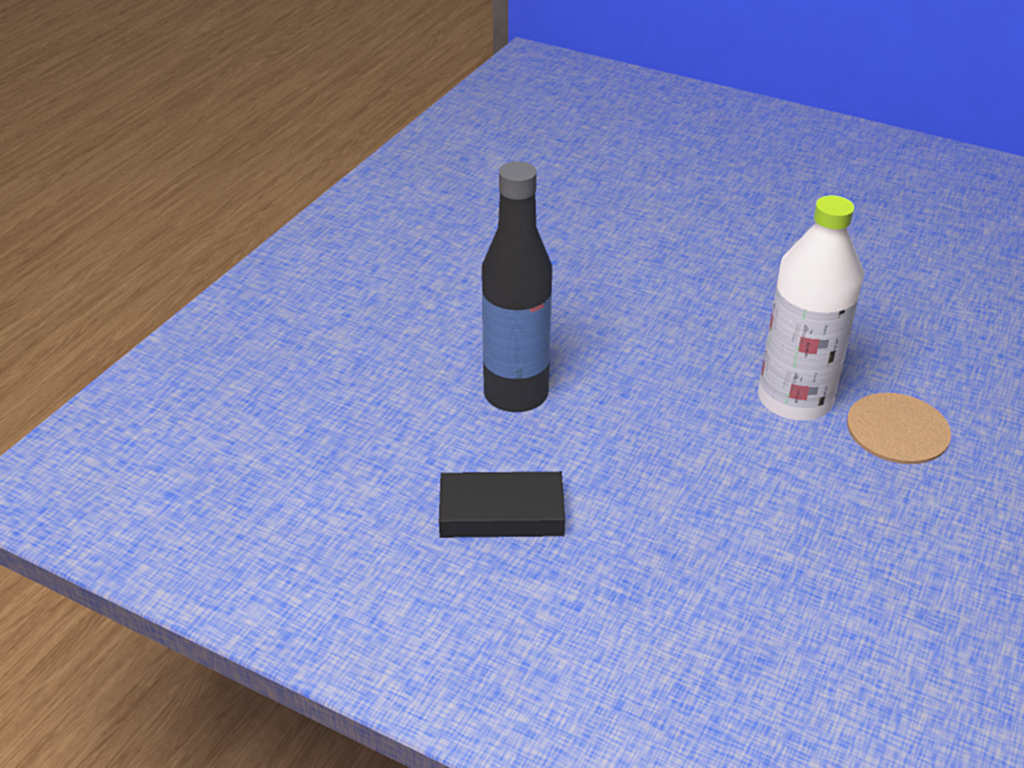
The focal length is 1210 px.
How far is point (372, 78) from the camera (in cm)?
291.5
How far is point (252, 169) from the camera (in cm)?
259.3
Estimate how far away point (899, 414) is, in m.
1.084
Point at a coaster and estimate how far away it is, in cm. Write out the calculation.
Position in the image: (898, 428)
Opposite edges: (848, 413), (949, 442)
Apparent size = √((949 - 848)² + (442 - 413)²) = 105 px
True size ≈ 8.8 cm
Depth = focal length · true size / apparent size = 1210 · 8.8 / 105 = 101.4 cm
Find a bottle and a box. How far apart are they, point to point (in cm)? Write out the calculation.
Bottle: at (812, 316), depth ≈ 100.9 cm
Box: at (501, 504), depth ≈ 97.5 cm
Difference in the image plane ≈ 30.0 cm
Depth difference = 100.9 - 97.5 = 3.4 cm
Straight-line distance = √(difference in the image plane² + depth difference²) = √(30.0² + 3.4²) = 30.2 cm
